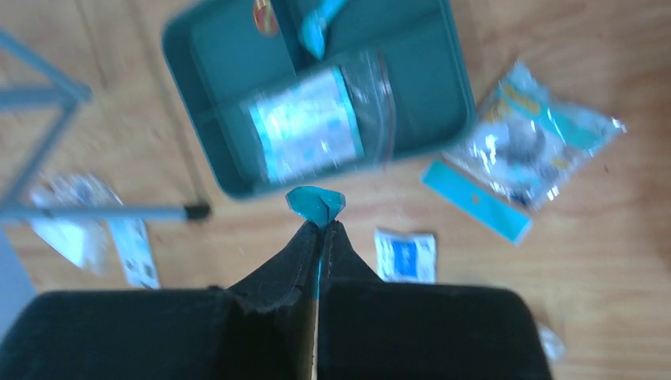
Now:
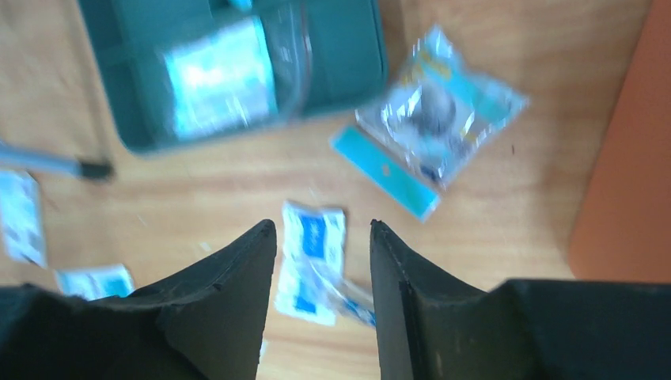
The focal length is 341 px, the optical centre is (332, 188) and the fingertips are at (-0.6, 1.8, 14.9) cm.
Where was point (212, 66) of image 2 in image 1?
[295, 114]
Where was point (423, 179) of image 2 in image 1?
[513, 204]
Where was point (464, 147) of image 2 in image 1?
[555, 173]
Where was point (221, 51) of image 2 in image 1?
[303, 100]
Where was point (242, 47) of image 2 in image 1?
[323, 96]
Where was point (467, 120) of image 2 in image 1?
[557, 148]
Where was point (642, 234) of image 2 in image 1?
out of view
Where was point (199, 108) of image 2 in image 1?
[287, 153]
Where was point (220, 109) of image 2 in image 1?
[309, 154]
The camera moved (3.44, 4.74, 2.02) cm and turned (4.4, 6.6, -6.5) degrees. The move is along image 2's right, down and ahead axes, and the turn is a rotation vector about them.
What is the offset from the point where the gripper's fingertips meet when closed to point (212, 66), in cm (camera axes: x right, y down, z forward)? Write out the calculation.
In image 1: (295, 114)
Lens distortion: small
Corrected for the turn = (295, 114) rotated by (-4.4, -6.6, 6.5) degrees = (263, 134)
Shift in y = 134 - 66 = 68 px
Pixels from centre = 134 - 188 = -54 px
Depth = (focal length * move down - pixels from centre * move ahead) / shift = (341 * 4.74 - (-54) * 2.02) / 68 = (1616.34 - (-109.08)) / 68 = 1725.42 / 68 = 25.4 cm
Right of the camera = (x - centre x) * depth / focal length = (212 - 332) * 25.4 / 341 = -8.9 cm
Down from the camera = (y - centre y) * depth / focal length = (66 - 188) * 25.4 / 341 = -9.1 cm
Offset = (right, down, depth) - fingertips = (-8.9, -9.1, 25.4) - (-0.6, 1.8, 14.9) = (-8.3, -10.9, 10.5) cm
Is that point where the fingertips would close? no
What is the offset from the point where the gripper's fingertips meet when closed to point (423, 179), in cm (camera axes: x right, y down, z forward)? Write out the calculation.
In image 1: (513, 204)
Lens distortion: small
Corrected for the turn = (513, 204) rotated by (-4.4, -6.6, 6.5) degrees = (462, 246)
Shift in y = 246 - 179 = 67 px
Pixels from centre = 246 - 188 = 58 px
Depth = (focal length * move down - pixels from centre * move ahead) / shift = (341 * 4.74 - 58 * 2.02) / 67 = (1616.34 - 117.16) / 67 = 1499.18 / 67 = 22.4 cm
Right of the camera = (x - centre x) * depth / focal length = (423 - 332) * 22.4 / 341 = 6.0 cm
Down from the camera = (y - centre y) * depth / focal length = (179 - 188) * 22.4 / 341 = -0.6 cm
Offset = (right, down, depth) - fingertips = (6.0, -0.6, 22.4) - (-0.6, 1.8, 14.9) = (6.6, -2.4, 7.5) cm
Is that point where the fingertips would close? no
